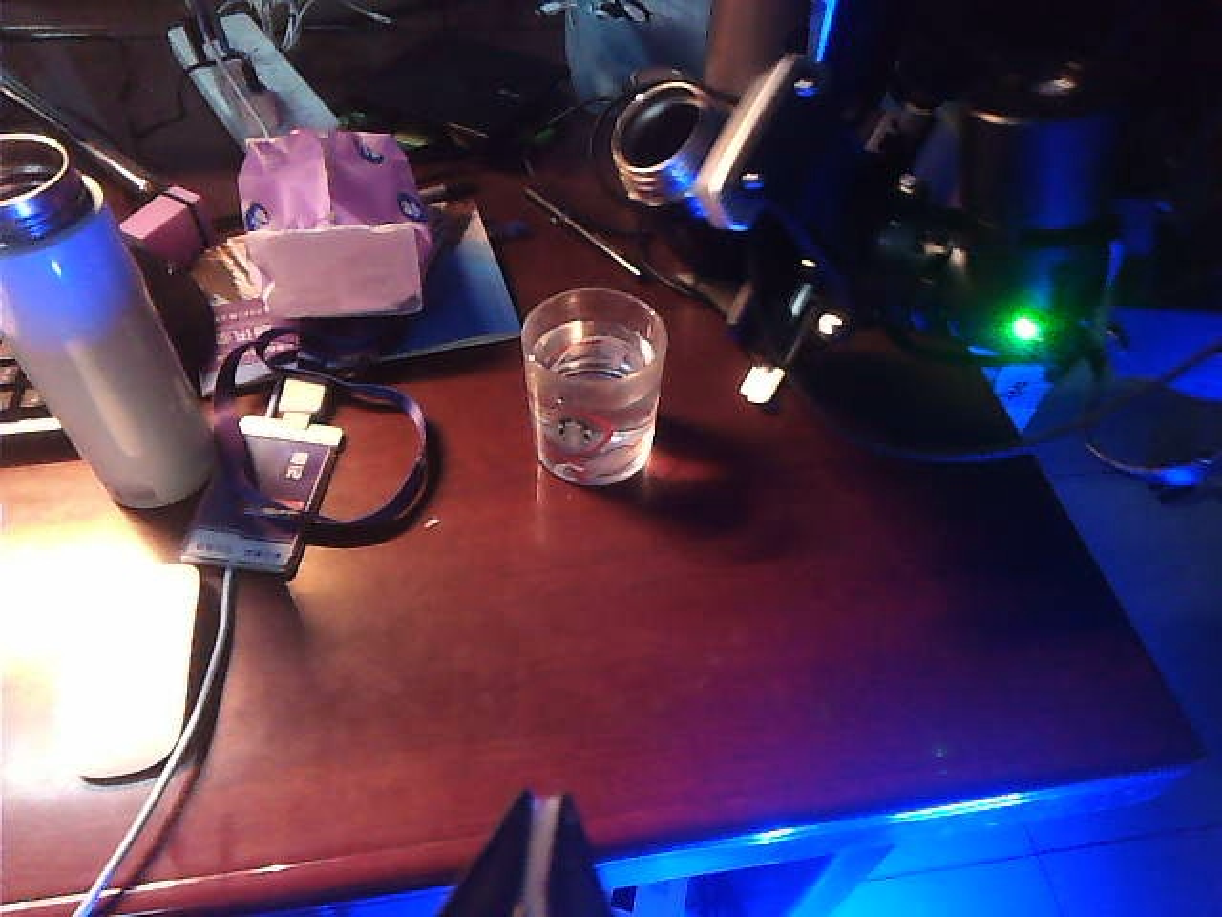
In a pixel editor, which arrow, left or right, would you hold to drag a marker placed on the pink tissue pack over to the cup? right
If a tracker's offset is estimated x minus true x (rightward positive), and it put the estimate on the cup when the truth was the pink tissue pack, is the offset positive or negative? positive
